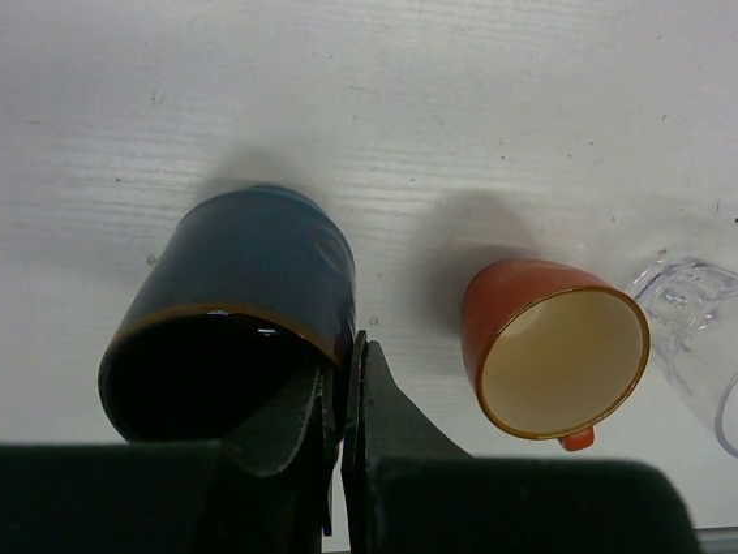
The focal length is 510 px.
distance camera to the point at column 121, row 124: 17.0 centimetres.
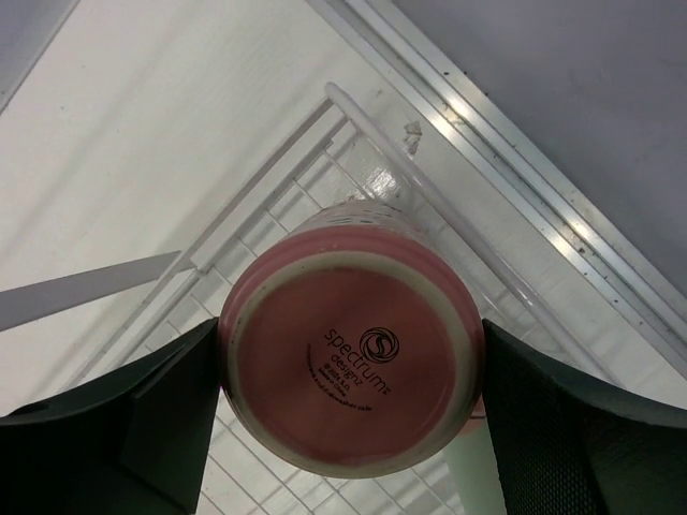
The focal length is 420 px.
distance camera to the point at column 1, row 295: 14.1 centimetres.
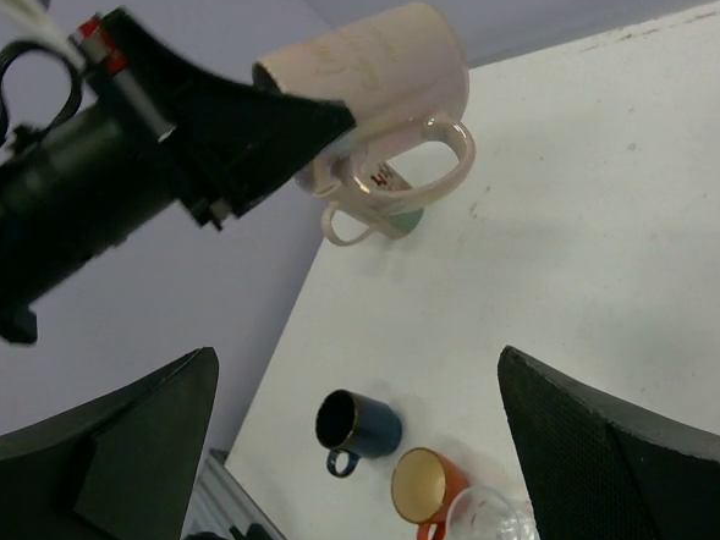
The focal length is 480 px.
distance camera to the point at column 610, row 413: 8.7 centimetres.
